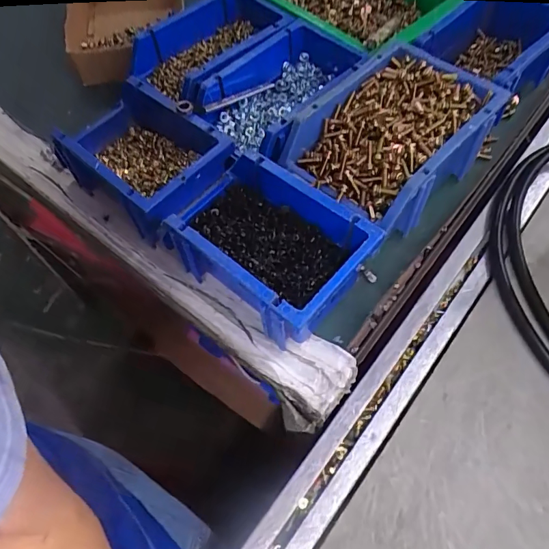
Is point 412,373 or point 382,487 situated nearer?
point 382,487

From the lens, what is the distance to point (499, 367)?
1.199 feet

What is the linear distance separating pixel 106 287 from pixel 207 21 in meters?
0.527

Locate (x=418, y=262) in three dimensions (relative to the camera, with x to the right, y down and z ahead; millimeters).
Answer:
(126, -10, 386)

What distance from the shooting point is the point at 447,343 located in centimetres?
37.6

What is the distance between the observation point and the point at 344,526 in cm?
31.7

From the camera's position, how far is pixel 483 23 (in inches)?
18.64

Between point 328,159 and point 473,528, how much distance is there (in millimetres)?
305

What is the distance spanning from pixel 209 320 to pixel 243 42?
0.328 m

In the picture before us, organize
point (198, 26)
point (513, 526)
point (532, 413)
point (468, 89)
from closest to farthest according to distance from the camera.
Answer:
1. point (513, 526)
2. point (532, 413)
3. point (468, 89)
4. point (198, 26)

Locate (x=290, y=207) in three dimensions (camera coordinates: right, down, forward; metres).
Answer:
(0.013, -0.056, 0.370)

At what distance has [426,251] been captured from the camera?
0.391 meters

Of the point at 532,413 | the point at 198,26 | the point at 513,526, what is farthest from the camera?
the point at 198,26

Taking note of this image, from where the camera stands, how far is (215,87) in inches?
16.94

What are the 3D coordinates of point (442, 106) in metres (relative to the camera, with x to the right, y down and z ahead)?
(0.144, -0.145, 0.379)

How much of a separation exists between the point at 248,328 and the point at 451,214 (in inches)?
8.65

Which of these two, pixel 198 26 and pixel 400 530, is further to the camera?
pixel 198 26

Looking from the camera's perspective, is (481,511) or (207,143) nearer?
(481,511)

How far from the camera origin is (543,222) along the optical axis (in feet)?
1.411

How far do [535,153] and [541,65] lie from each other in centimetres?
8.5

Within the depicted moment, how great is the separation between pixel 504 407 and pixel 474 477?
61 millimetres

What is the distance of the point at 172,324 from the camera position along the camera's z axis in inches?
28.31

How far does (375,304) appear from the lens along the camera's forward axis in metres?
0.370
